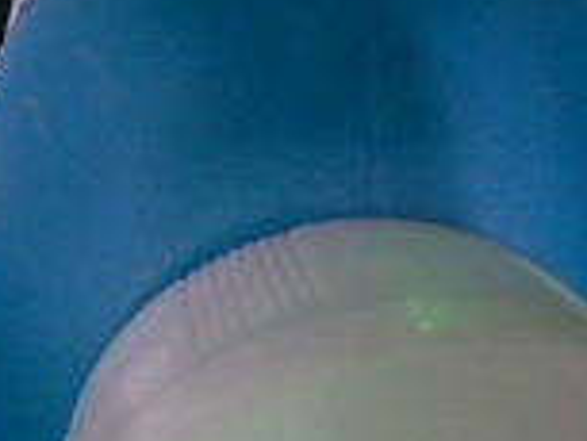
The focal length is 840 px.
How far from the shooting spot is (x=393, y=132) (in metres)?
0.061

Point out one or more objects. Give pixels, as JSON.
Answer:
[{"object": "white collar", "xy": [377, 435]}]

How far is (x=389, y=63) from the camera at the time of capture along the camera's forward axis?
0.061 m

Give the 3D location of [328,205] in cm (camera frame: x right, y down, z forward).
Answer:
(0.2, -0.1, 6.0)

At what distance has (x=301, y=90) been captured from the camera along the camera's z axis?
60mm

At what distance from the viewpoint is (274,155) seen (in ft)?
0.194

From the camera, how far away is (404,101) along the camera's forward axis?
0.200ft

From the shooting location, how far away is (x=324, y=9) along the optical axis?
6.0 centimetres

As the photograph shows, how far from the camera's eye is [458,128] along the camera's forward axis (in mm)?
62

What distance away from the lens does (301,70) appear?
0.060 metres
